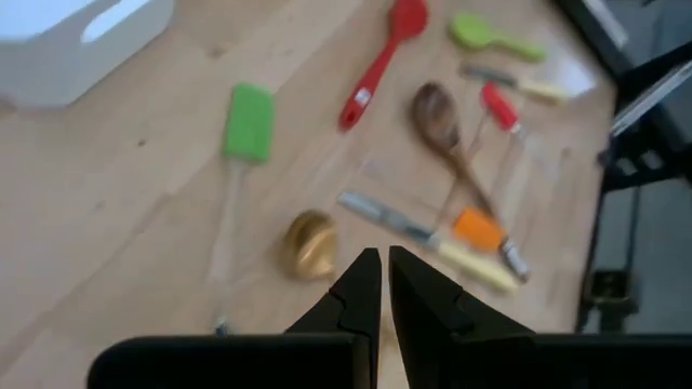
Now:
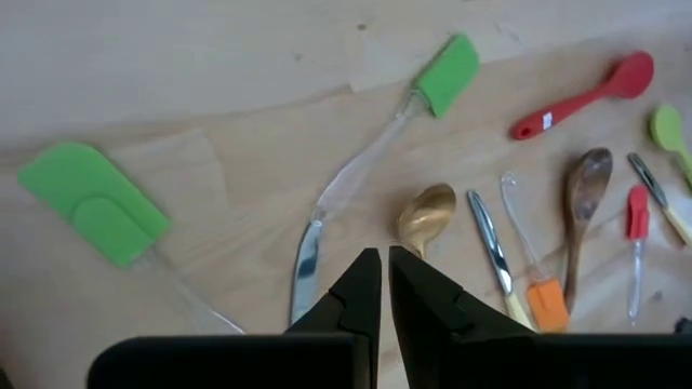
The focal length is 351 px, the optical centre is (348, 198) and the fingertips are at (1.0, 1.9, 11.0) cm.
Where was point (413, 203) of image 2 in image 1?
[289, 247]
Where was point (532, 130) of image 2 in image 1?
[355, 112]
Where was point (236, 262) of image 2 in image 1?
out of view
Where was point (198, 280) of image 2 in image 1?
out of view
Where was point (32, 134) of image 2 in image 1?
out of view
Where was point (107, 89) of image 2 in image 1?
out of view
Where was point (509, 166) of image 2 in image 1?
[362, 151]
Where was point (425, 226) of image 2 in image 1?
[316, 253]
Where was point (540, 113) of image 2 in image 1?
[353, 95]
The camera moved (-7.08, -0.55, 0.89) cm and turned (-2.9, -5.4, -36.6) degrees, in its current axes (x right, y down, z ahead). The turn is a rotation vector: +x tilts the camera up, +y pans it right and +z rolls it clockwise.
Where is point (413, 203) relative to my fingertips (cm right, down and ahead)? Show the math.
Match in image 1: (289, 247)
Lens distortion: small
With the camera's turn undone = (289, 247) rotated by (2.9, 5.4, 36.6) degrees = (309, 196)
Parallax in x = 309 − 413 = -104 px
Pixels from centre = 309 − 348 = -39 px
Depth = (focal length × move right − pixels from centre × move ahead) ÷ parallax = (351 × (-7.08) − (-39) × 0.89) ÷ (-104) = (-2485.08 − (-34.71)) ÷ (-104) = -2450.37 ÷ (-104) = 23.6 cm
Right of the camera = (x − centre x) × depth ÷ focal length = (413 − 348) × 23.6 ÷ 351 = 4.4 cm
Down from the camera = (y − centre y) × depth ÷ focal length = (203 − 198) × 23.6 ÷ 351 = 0.3 cm
Offset = (right, down, depth) − fingertips = (4.4, 0.3, 23.6) − (1.0, 1.9, 11.0) = (3.4, -1.6, 12.6) cm
Would the fingertips close on that exact spot? no
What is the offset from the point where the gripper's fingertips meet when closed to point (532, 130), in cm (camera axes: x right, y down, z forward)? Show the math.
Match in image 1: (355, 112)
Lens distortion: small
With the camera's turn undone = (355, 112) rotated by (2.9, 5.4, 36.6) degrees = (443, 125)
Parallax in x = 443 − 532 = -89 px
Pixels from centre = 443 − 348 = 95 px
Depth = (focal length × move right − pixels from centre × move ahead) ÷ parallax = (351 × (-7.08) − 95 × 0.89) ÷ (-89) = (-2485.08 − 84.55) ÷ (-89) = -2569.63 ÷ (-89) = 28.9 cm
Right of the camera ≈ 15.3 cm
Down from the camera ≈ -5.6 cm
Offset = (right, down, depth) − fingertips = (15.3, -5.6, 28.9) − (1.0, 1.9, 11.0) = (14.3, -7.5, 17.9) cm
Would the fingertips close on that exact spot? no
